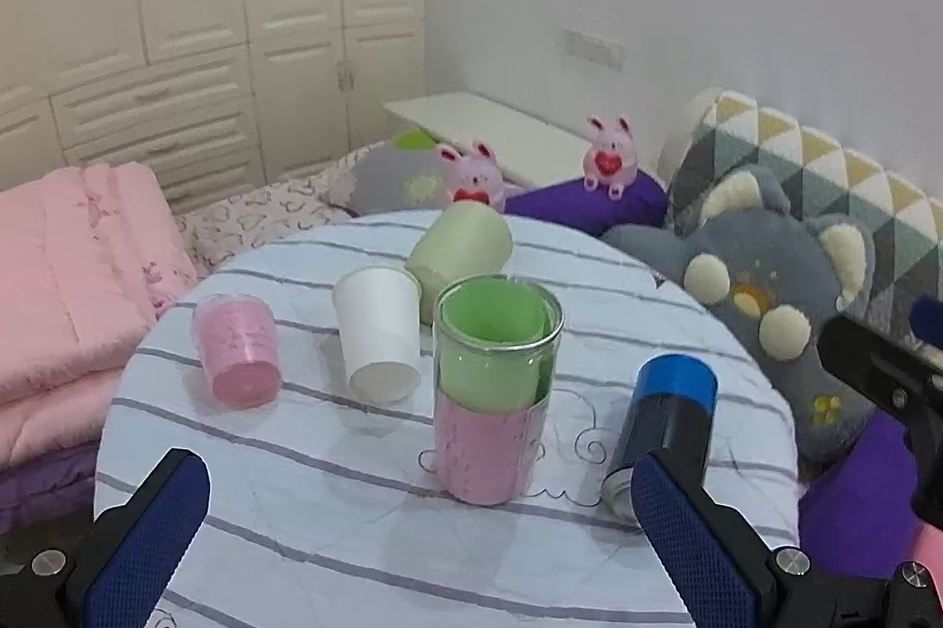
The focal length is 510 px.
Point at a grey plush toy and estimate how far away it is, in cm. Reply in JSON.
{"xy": [771, 274], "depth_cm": 73.3}
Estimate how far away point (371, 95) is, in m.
2.097
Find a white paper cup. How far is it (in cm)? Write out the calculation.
Position in the image: (379, 296)
Endpoints: (376, 265), (377, 404)
Size in the image = √((377 - 376)² + (404 - 265)²) = 139 px
Physical size ≈ 10.5 cm
Distance = focal length × physical size / size in the image = 510 × 10.5 / 139 = 38.5 cm
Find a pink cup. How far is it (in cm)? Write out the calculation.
Position in the image: (231, 326)
Endpoints: (230, 295), (242, 408)
Size in the image = √((242 - 230)² + (408 - 295)²) = 114 px
Physical size ≈ 8.5 cm
Distance = focal length × physical size / size in the image = 510 × 8.5 / 114 = 38.0 cm
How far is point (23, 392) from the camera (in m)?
0.642
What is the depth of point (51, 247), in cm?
88.6
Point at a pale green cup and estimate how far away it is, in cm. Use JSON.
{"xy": [467, 241], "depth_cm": 44.0}
